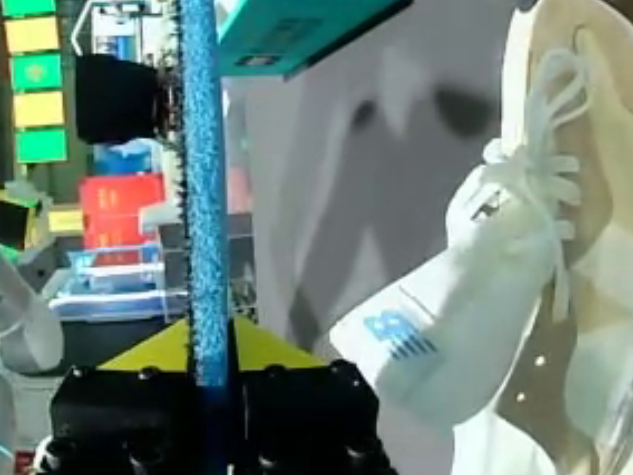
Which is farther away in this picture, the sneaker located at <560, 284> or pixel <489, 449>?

pixel <489, 449>

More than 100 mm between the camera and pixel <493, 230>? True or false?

true

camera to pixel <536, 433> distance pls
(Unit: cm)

roughly 16.4 cm

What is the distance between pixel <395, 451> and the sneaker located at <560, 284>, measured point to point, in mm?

roughly 385 mm

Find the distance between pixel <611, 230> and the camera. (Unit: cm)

roughly 16.8 cm

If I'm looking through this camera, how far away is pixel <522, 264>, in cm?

roughly 16.9 cm

